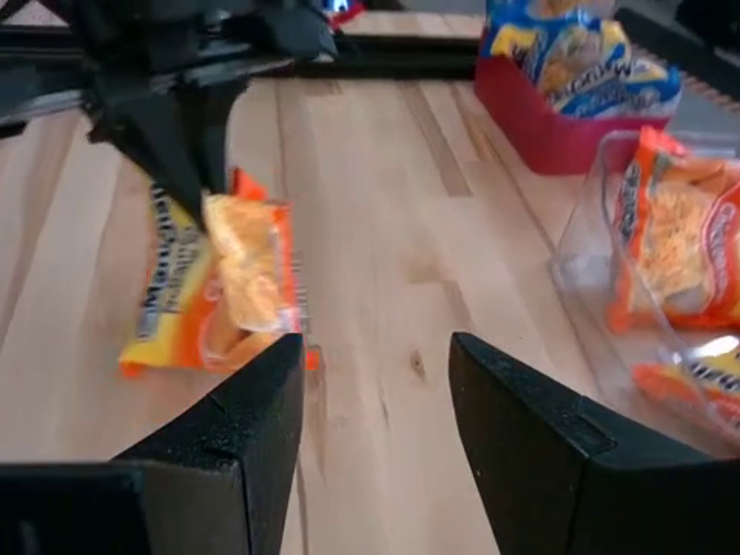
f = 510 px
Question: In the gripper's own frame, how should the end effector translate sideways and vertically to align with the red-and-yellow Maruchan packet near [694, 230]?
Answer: Right by 23.0 cm; down by 3.5 cm.

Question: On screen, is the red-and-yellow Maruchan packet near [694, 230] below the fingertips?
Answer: No.

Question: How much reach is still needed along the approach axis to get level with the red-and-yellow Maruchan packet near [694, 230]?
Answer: Roughly 23.4 cm.

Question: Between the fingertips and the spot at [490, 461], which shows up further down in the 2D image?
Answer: The spot at [490, 461].

